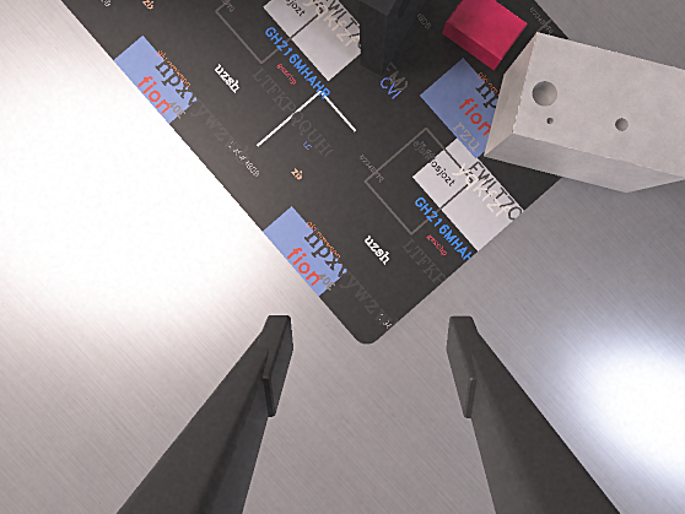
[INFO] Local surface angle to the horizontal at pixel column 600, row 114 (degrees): 0
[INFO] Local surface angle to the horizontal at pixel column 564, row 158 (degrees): 90
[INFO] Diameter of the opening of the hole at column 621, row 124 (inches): 0.4
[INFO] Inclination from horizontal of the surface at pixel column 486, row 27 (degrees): 0
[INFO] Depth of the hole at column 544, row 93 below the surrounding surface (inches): 0.5
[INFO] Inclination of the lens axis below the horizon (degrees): 86
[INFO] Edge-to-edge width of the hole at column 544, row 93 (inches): 0.7
